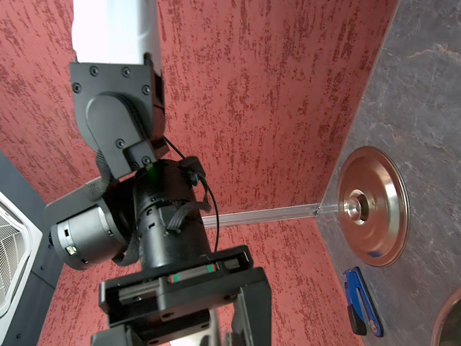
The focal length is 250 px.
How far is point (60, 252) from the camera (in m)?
0.216
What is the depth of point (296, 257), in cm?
87.3
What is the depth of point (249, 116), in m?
0.673
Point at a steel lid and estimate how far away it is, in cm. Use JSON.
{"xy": [373, 203], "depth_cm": 56.0}
